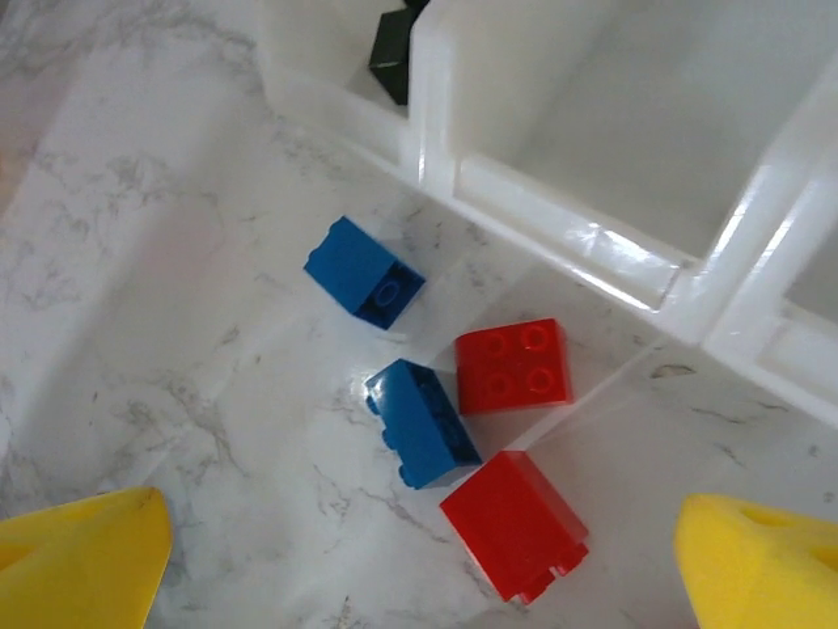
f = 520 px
sideways move to the tray at (562, 229)	right 0.049 m
the tray at (562, 229) forward separation from the fingertips along the gripper's axis	0.108 m
